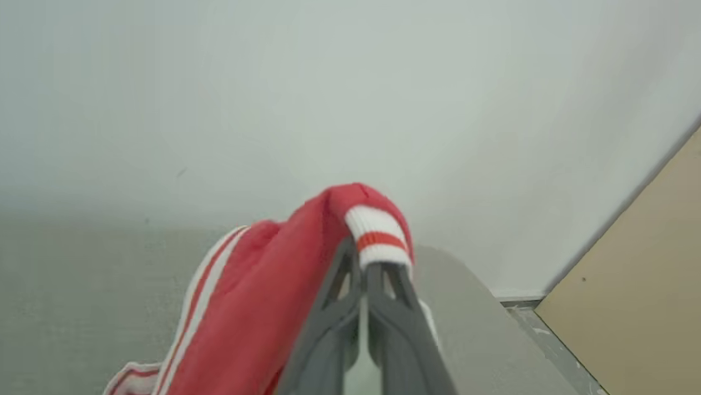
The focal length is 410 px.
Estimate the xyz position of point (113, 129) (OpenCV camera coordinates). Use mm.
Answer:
(-288, -83, 501)

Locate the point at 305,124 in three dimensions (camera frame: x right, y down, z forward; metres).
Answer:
(-0.065, -0.106, 0.602)

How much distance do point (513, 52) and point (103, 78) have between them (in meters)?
0.586

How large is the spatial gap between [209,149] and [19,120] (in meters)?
0.209

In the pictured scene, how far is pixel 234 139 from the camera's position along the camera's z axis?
1.882 ft

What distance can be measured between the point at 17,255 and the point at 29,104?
0.181 m

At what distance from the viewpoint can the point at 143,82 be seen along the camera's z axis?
1.598 feet

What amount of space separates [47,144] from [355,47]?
399 millimetres

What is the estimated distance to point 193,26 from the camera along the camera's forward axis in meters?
0.478

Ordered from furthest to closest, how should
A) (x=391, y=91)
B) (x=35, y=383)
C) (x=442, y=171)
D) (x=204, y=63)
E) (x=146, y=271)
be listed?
1. (x=442, y=171)
2. (x=391, y=91)
3. (x=204, y=63)
4. (x=146, y=271)
5. (x=35, y=383)

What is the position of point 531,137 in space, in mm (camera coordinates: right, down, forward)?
(358, -118, 804)

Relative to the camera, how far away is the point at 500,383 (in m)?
0.497

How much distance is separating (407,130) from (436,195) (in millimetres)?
180

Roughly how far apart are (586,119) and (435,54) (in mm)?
424

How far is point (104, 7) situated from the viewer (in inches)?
17.08

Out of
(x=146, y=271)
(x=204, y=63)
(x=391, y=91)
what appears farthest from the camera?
(x=391, y=91)

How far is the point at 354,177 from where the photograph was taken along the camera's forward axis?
0.692m

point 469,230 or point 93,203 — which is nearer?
point 93,203

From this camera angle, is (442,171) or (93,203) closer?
(93,203)

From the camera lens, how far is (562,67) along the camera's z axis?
727 millimetres

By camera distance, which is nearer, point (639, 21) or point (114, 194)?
point (114, 194)

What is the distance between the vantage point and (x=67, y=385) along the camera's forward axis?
10.74 inches

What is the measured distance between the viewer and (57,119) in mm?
468
